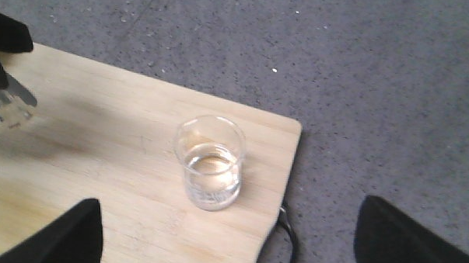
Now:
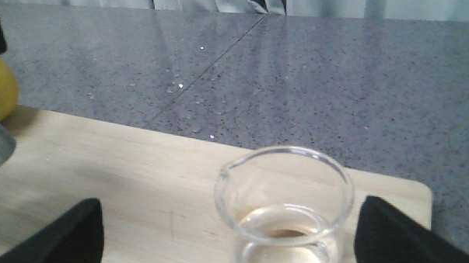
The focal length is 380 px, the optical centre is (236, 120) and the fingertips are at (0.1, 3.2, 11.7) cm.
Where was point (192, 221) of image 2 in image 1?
[156, 143]
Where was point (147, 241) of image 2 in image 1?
[128, 156]
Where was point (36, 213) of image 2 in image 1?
[46, 134]
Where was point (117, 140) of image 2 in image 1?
[91, 75]
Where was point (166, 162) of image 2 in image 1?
[132, 97]
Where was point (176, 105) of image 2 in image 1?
[131, 36]
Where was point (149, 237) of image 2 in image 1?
[129, 153]
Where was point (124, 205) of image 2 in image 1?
[108, 131]
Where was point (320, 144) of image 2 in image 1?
[241, 83]
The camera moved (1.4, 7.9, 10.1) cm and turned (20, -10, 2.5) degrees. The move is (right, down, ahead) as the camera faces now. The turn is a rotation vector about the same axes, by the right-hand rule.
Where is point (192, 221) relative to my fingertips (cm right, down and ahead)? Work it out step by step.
Match in image 1: (156, 143)
Lens distortion: small
Corrected for the turn = (156, 143) rotated by (-20, 10, -2.5) degrees = (224, 285)
Disparity in y = 285 - 221 = 64 px
Pixels from centre = 285 - 120 = 165 px
Depth = (focal length * move down - pixels from centre * move ahead) / disparity = (380 * 7.9 - 165 * 10.1) / 64 = (3002 - 1666.5) / 64 = 1335.5 / 64 = 20.9 cm
Right of the camera = (x - centre x) * depth / focal length = (192 - 236) * 20.9 / 380 = -2.4 cm
Down from the camera = (y - centre y) * depth / focal length = (221 - 120) * 20.9 / 380 = 5.6 cm
Offset = (right, down, depth) - fingertips = (-2.4, 5.6, 20.9) - (0.1, 3.2, 11.7) = (-2.5, 2.4, 9.2) cm
Between the fingers? no
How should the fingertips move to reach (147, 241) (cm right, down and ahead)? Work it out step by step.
Match in image 1: (128, 156)
Lens distortion: small
Corrected for the turn = (128, 156) rotated by (-20, 10, -2.5) degrees = (195, 301)
Disparity in y = 301 - 241 = 60 px
Pixels from centre = 301 - 120 = 181 px
Depth = (focal length * move down - pixels from centre * move ahead) / disparity = (380 * 7.9 - 181 * 10.1) / 60 = (3002 - 1828.1) / 60 = 1173.9 / 60 = 19.6 cm
Right of the camera = (x - centre x) * depth / focal length = (147 - 236) * 19.6 / 380 = -4.6 cm
Down from the camera = (y - centre y) * depth / focal length = (241 - 120) * 19.6 / 380 = 6.2 cm
Offset = (right, down, depth) - fingertips = (-4.6, 6.2, 19.6) - (0.1, 3.2, 11.7) = (-4.7, 3.0, 7.9) cm
Between the fingers? no
